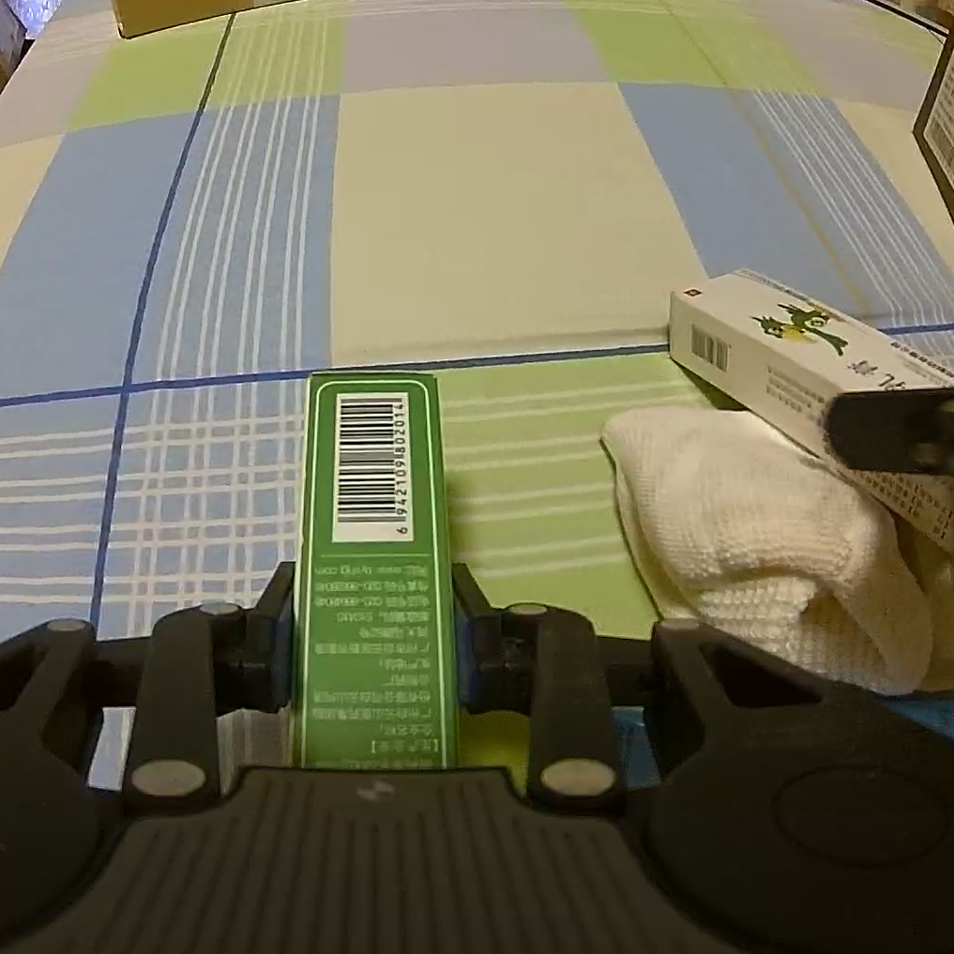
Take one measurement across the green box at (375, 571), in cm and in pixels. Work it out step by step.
Physical size ≈ 2.9 cm
Edges: (296, 571), (449, 571)
Apparent size = 449 - 296 = 153 px
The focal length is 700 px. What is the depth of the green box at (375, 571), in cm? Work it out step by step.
Distance = focal length · physical size / apparent size = 700 · 2.9 / 153 = 13.3 cm
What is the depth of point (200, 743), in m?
0.067
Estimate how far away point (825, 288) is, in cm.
24.1
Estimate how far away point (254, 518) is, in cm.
20.3
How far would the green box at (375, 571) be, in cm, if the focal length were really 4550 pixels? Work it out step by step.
Distance = focal length · physical size / apparent size = 4550 · 2.9 / 153 = 86.2 cm
